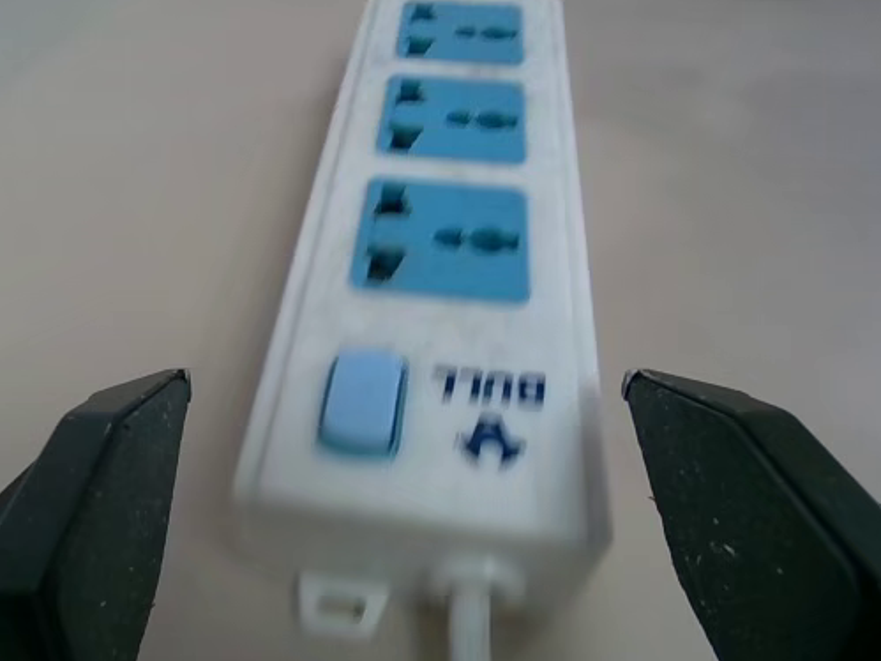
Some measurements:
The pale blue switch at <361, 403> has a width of 0.012 m.
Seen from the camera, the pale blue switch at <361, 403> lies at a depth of 0.106 m.
